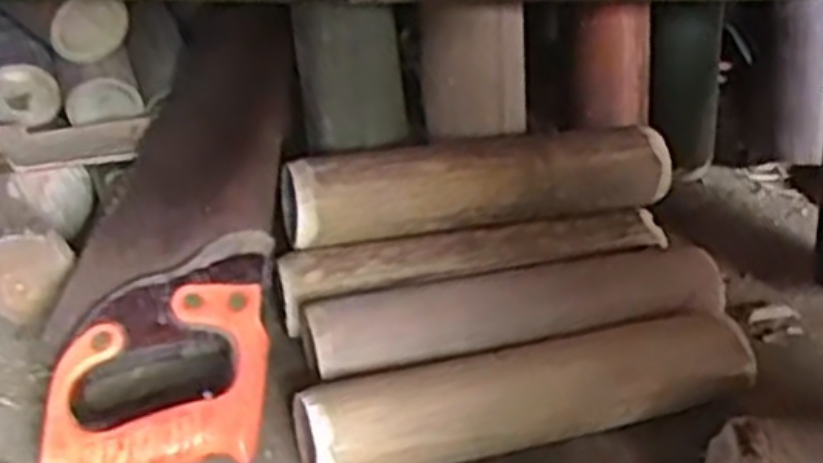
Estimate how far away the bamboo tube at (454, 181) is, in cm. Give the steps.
Edges: (282, 206), (671, 158)
True size ≈ 26.4 cm
Apparent size = √((671 - 282)² + (206 - 158)²) = 392 px
Focal length ≈ 1030 px
Distance = focal length × true size / apparent size = 1030 × 26.4 / 392 = 69.4 cm
